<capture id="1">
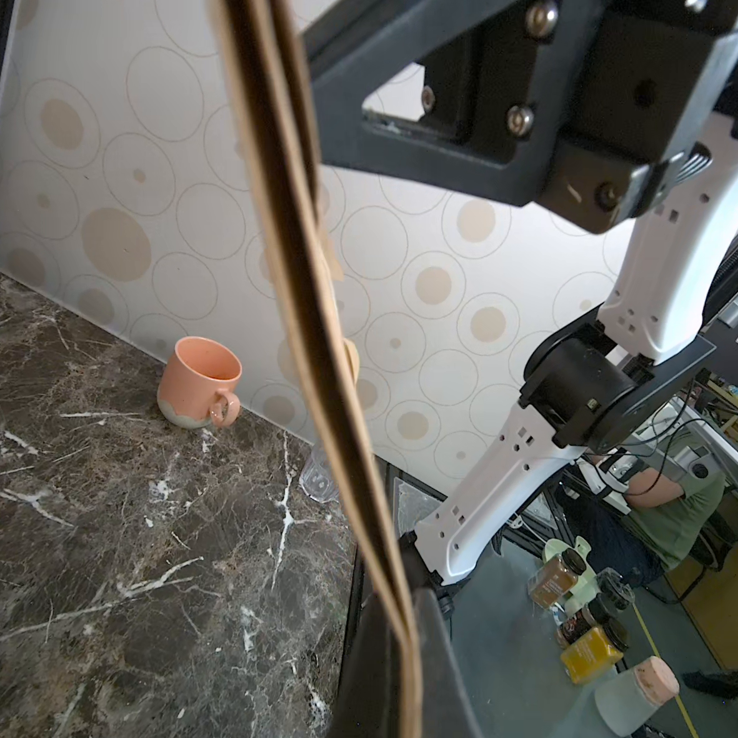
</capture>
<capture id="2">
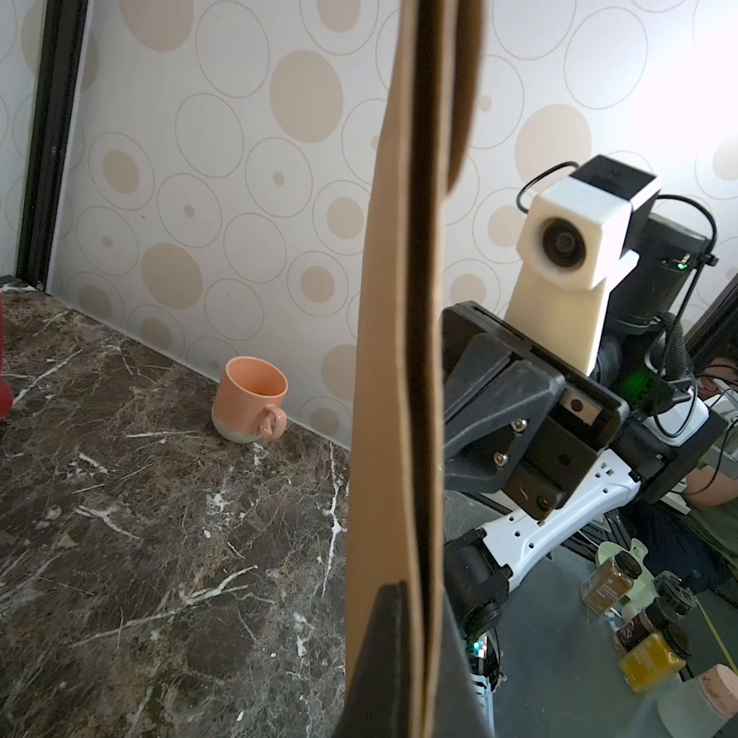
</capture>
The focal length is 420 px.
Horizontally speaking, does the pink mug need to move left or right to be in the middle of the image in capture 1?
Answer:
Right.
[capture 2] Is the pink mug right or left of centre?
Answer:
Left.
